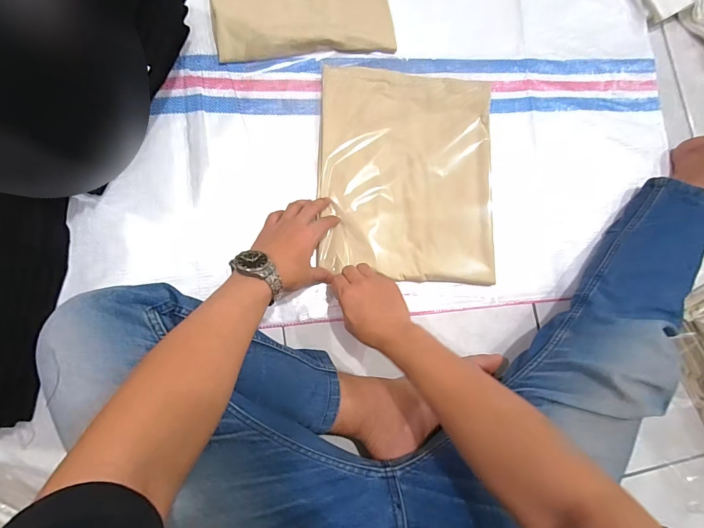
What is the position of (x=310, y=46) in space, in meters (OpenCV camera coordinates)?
(-0.066, -0.343, 0.546)

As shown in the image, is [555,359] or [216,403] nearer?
[216,403]

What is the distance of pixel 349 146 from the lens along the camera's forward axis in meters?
0.538

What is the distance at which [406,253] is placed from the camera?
53.8cm

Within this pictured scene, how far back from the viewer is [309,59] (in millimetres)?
552

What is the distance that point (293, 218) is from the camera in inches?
18.61

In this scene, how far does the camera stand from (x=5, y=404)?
39.5cm

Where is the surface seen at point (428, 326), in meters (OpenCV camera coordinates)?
(0.119, 0.097, 0.537)

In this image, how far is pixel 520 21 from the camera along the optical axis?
619mm

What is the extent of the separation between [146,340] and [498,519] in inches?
15.81

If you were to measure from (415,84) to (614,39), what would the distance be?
1.320 ft

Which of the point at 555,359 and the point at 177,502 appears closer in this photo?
the point at 177,502

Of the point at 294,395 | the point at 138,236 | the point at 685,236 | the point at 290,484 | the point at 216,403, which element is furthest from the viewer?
the point at 685,236

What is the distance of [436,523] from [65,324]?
421mm

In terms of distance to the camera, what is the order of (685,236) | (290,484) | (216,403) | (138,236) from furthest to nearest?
(685,236) > (138,236) > (290,484) > (216,403)

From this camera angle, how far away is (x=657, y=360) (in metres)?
0.430

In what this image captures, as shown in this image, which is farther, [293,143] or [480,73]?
[480,73]

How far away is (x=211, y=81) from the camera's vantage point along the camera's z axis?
530 mm

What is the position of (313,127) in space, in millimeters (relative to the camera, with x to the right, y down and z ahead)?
(-59, -212, 540)

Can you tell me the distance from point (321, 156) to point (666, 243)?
0.543 metres

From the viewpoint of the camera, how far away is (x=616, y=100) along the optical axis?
0.620 meters

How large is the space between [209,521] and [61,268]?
37.7 cm

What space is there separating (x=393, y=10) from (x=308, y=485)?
82.8 centimetres
